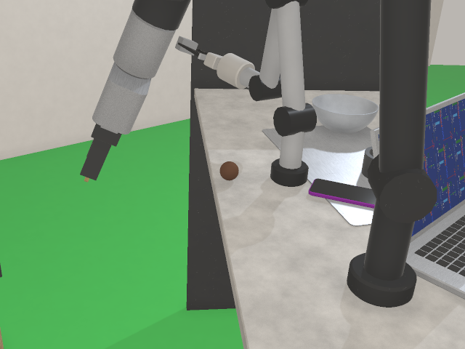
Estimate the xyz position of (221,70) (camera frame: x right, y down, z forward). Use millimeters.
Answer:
(-26, -253, 1327)

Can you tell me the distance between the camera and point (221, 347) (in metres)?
1.930

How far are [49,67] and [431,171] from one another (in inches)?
107.88

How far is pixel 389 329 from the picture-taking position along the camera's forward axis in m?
0.749

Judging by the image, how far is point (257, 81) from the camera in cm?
125.6

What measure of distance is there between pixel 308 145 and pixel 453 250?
0.496 meters

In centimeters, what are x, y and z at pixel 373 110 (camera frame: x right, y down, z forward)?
(37.3, -17.0, 144.2)

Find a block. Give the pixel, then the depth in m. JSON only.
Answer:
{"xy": [187, 43], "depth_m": 1.428}

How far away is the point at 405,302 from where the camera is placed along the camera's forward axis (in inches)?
31.13

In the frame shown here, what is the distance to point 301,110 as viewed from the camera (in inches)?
42.48

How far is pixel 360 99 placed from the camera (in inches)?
58.48

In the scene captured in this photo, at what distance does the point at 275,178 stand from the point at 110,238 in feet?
5.143

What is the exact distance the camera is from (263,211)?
1027mm

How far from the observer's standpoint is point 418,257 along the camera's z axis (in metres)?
0.893

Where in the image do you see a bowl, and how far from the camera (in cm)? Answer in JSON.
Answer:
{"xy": [345, 107], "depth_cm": 150.4}

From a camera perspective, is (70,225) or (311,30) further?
(70,225)

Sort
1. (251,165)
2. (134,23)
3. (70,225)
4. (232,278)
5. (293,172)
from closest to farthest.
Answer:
(134,23) < (232,278) < (293,172) < (251,165) < (70,225)

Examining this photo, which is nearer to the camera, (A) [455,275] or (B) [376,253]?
(B) [376,253]

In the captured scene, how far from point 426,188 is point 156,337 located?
1.467m
